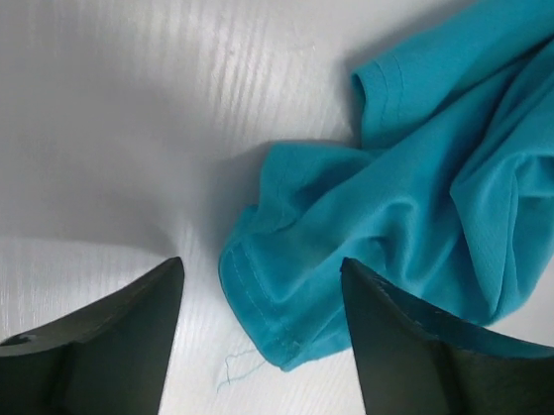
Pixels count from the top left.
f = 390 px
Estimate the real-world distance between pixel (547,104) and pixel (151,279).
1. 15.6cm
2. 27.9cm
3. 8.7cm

1.

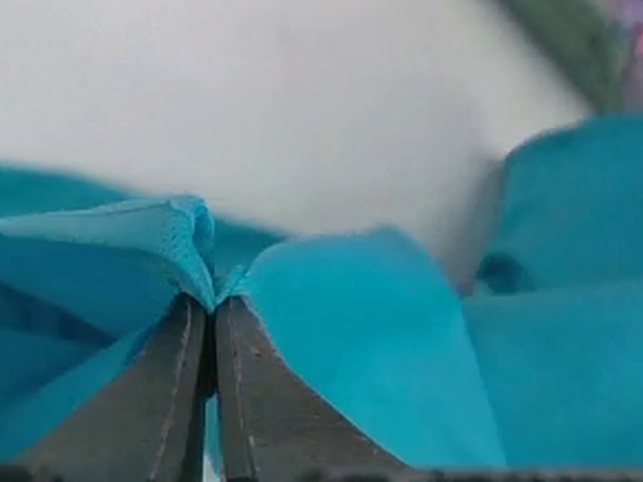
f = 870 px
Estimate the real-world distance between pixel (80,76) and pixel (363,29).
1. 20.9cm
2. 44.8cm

1.

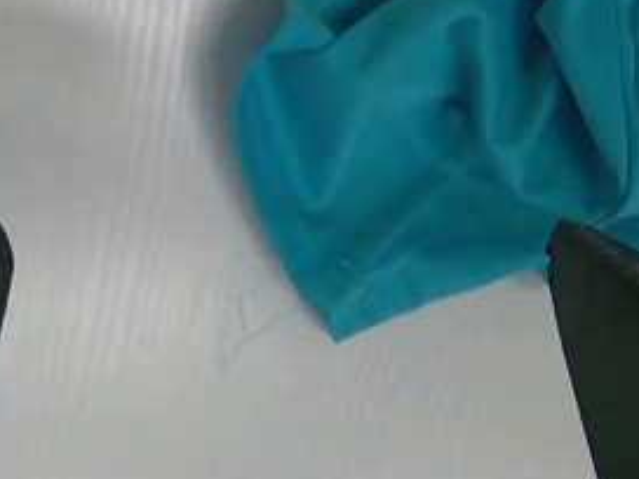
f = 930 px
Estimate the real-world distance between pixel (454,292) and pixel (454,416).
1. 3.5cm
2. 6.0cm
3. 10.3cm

2.

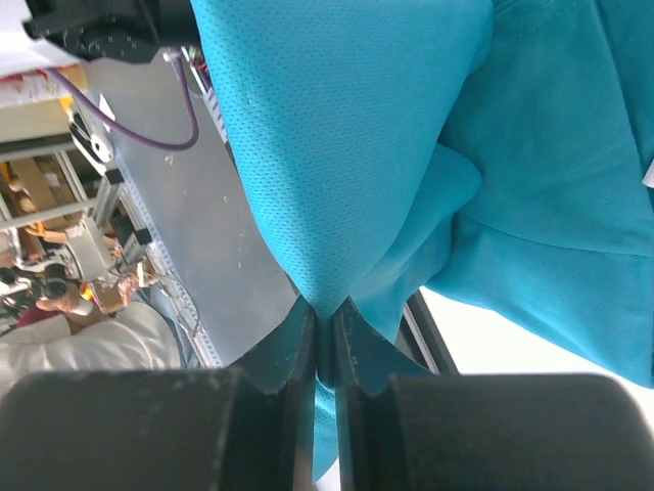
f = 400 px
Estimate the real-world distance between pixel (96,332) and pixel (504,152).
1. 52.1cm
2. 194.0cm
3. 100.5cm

3.

